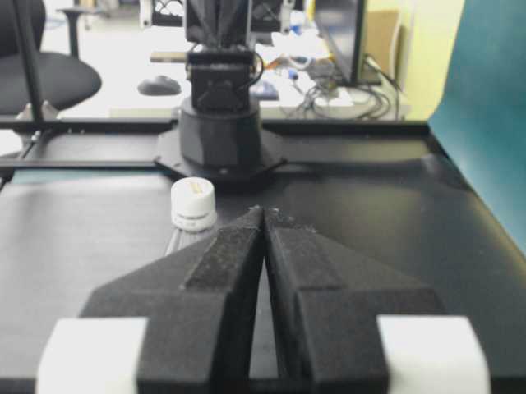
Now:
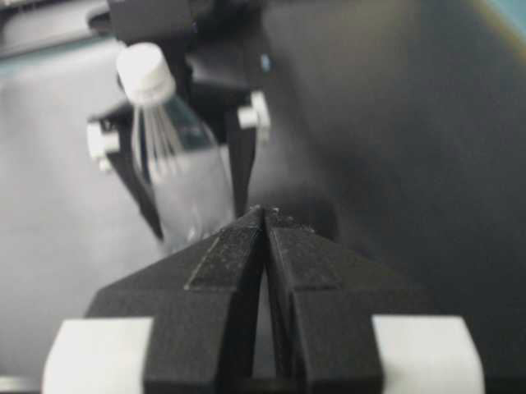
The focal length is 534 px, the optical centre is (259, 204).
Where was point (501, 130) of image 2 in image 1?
[498, 333]
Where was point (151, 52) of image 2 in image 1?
[204, 184]
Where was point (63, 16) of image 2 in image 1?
[106, 148]
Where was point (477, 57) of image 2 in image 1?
[479, 263]
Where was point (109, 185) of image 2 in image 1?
hidden
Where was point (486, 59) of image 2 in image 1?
[487, 266]
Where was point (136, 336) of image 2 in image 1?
on the gripper
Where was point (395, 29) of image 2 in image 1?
[405, 223]
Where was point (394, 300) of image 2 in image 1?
on the gripper
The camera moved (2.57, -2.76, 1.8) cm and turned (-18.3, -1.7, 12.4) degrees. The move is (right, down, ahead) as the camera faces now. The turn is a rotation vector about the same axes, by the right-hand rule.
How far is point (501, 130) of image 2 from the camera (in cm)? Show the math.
In image 1: (498, 333)
Lens distortion: small
With the camera's turn undone = (498, 333) rotated by (18.3, 1.7, -12.4) degrees = (519, 106)
Shift in y = 106 - 130 = -24 px
Pixels from centre = 106 - 204 = -98 px
Depth = (focal length * move down - pixels from centre * move ahead) / shift = (534 * (-2.76) - (-98) * 1.8) / (-24) = (-1473.84 - (-176.4)) / (-24) = -1297.44 / (-24) = 54.1 cm
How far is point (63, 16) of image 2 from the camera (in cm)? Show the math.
In image 1: (106, 148)
Lens distortion: small
With the camera's turn undone = (106, 148) rotated by (18.3, 1.7, -12.4) degrees = (83, 3)
Shift in x = 83 - 63 = 20 px
Pixels from centre = 83 - 259 = -176 px
Depth = (focal length * move right - pixels from centre * move ahead) / shift = (534 * 2.57 - (-176) * 1.8) / 20 = (1372.38 - (-316.8)) / 20 = 1689.18 / 20 = 84.5 cm
